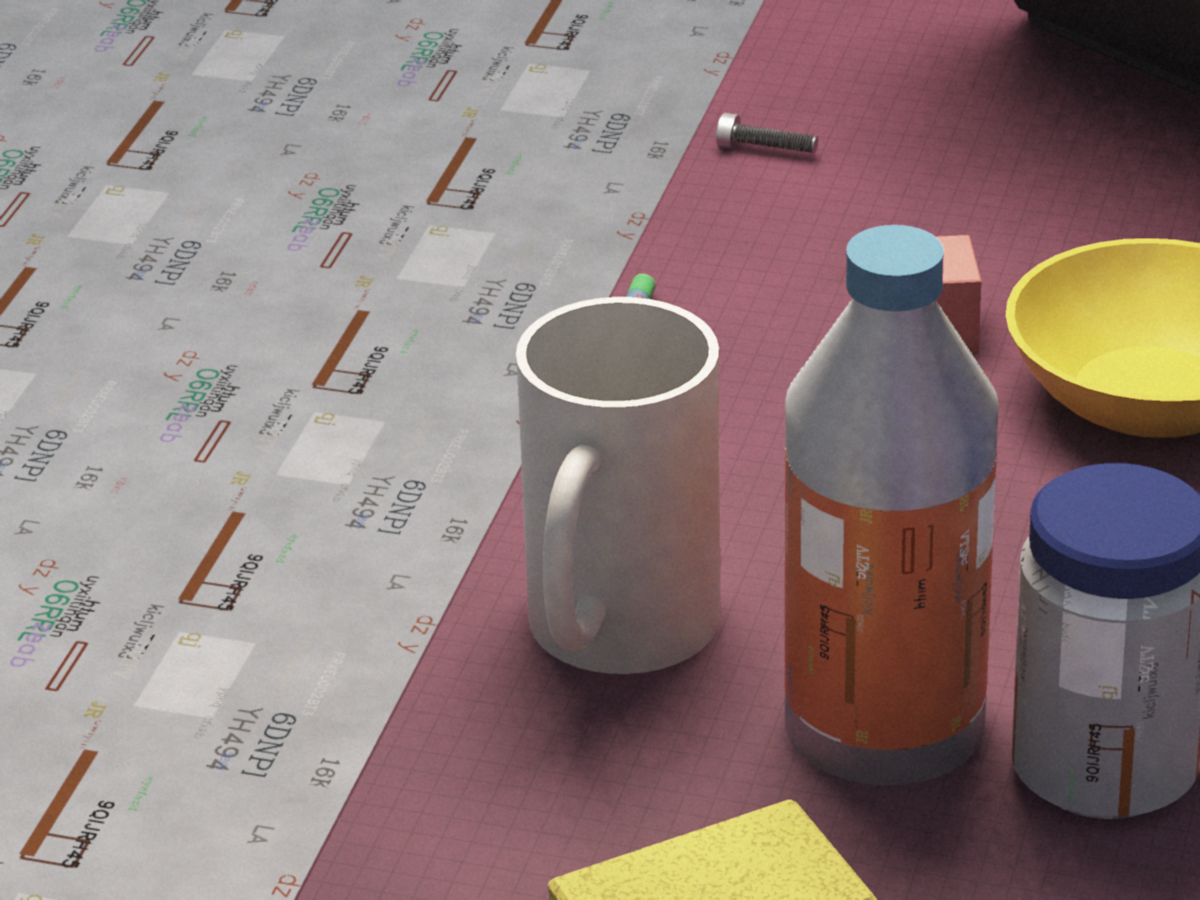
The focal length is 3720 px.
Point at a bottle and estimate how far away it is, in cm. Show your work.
Position in the image: (889, 527)
Opposite edges: (785, 504), (994, 505)
Size in the image = √((994 - 785)² + (505 - 504)²) = 209 px
True size ≈ 6.7 cm
Distance = focal length · true size / size in the image = 3720 · 6.7 / 209 = 119.3 cm
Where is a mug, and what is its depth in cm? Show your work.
Position in the image: (621, 483)
Opposite edges: (616, 298), (620, 673)
Size in the image = √((620 - 616)² + (673 - 298)²) = 375 px
True size ≈ 12.9 cm
Distance = focal length · true size / size in the image = 3720 · 12.9 / 375 = 128.0 cm
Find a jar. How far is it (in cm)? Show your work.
Position in the image: (1109, 642)
Opposite edges: (1105, 464), (1105, 818)
Size in the image = 818 - 464 = 354 px
True size ≈ 11.5 cm
Distance = focal length · true size / size in the image = 3720 · 11.5 / 354 = 120.8 cm
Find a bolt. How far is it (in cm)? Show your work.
Position in the image: (760, 136)
Opposite edges: (716, 130), (817, 144)
Size in the image = √((817 - 716)² + (144 - 130)²) = 102 px
True size ≈ 4.3 cm
Distance = focal length · true size / size in the image = 3720 · 4.3 / 102 = 156.8 cm
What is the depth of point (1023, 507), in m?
1.35
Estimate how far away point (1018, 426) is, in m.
1.40
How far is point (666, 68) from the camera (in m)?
3.06
